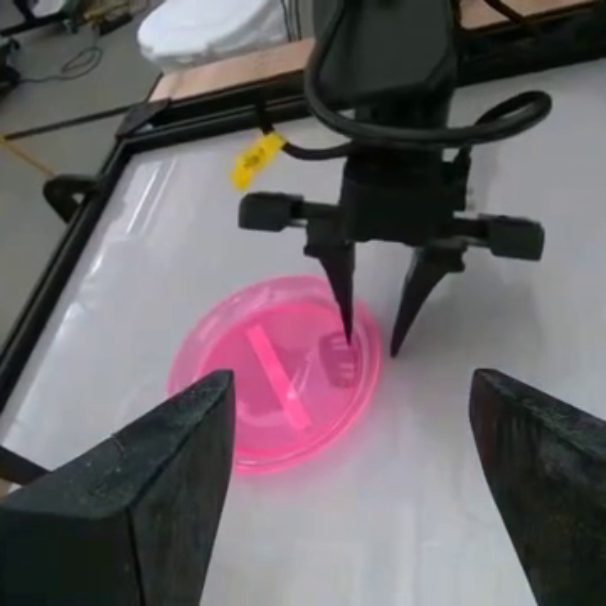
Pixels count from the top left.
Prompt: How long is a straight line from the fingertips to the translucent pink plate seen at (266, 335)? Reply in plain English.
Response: The gap between the jaw tips and the translucent pink plate is about 0.304 m.

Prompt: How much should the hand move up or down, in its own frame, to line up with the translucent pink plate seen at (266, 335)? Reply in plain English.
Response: The up/down move of the end effector in its own frame that lines it up with the translucent pink plate seen at (266, 335) is 0.104 m down.

